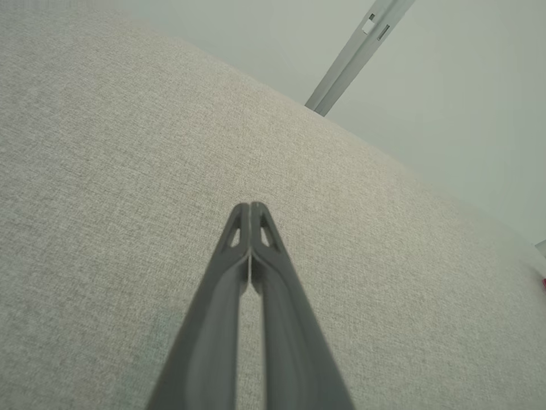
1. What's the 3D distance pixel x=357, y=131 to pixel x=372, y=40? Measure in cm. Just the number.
23.5
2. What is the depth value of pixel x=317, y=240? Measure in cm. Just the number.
22.9
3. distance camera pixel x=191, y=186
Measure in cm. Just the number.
19.7
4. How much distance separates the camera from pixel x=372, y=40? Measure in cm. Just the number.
64.2
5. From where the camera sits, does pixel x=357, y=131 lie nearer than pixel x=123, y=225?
No.
